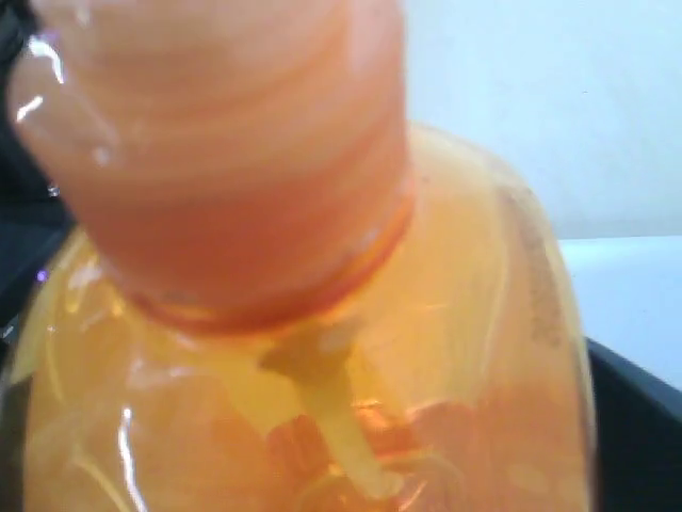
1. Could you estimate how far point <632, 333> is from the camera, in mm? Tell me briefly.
Seen from the camera, point <632, 333> lies at a depth of 270 mm.
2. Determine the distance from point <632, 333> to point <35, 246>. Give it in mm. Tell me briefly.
The direct distance between point <632, 333> and point <35, 246> works out to 363 mm.
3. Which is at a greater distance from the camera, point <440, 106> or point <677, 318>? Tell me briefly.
Between point <440, 106> and point <677, 318>, the one lying at greater depth is point <440, 106>.
